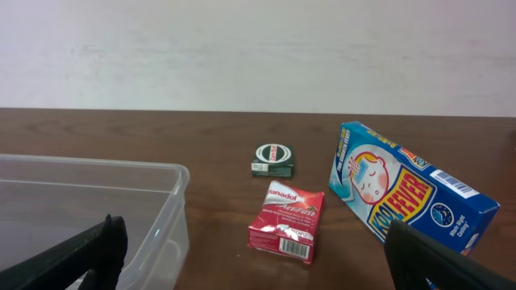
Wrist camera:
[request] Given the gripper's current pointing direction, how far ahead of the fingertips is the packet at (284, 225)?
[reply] Roughly 0.140 meters ahead of the tips.
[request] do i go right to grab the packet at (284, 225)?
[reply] Yes
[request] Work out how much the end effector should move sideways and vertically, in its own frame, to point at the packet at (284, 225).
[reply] Go 0.029 meters to the right and 0.119 meters down.
